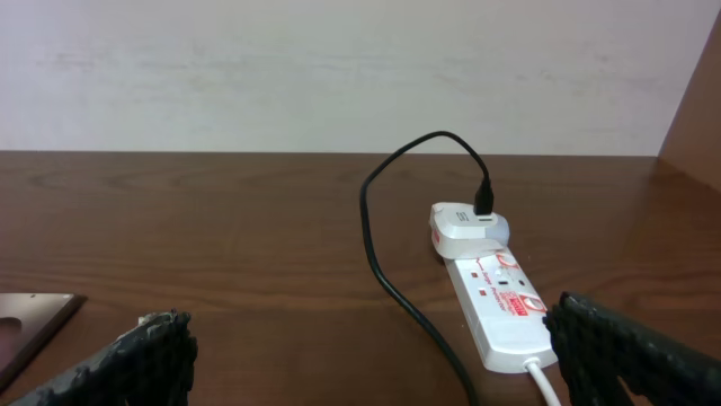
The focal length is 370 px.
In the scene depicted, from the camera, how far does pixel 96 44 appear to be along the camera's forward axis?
0.528m

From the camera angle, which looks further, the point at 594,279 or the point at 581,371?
the point at 594,279

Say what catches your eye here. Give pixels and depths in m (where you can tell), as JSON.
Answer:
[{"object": "white adapter", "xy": [464, 229], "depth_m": 0.338}, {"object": "cable", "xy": [374, 265]}, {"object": "socket", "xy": [503, 303], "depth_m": 0.292}]

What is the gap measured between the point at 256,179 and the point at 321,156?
0.125m

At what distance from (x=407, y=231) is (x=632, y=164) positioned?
18.13 inches

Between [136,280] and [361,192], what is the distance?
0.275 metres

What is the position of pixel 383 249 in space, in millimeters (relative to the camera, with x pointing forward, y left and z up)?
(386, -28, -51)

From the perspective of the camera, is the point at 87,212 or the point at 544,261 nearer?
the point at 544,261

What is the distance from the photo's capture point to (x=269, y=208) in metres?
0.452

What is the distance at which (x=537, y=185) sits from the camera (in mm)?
536

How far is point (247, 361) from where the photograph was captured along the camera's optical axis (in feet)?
0.884

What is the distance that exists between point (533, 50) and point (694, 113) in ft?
0.918

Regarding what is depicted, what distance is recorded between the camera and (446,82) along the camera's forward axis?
57.3cm

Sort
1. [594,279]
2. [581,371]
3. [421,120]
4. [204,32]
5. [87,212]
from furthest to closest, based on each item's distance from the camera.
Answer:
[421,120] > [204,32] > [87,212] > [594,279] > [581,371]

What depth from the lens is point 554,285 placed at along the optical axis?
347 mm

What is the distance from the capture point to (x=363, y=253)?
0.380 metres

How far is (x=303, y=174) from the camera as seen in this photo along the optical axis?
1.763 feet

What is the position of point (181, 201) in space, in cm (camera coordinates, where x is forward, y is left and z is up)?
(46.4, 22.3, 0.0)
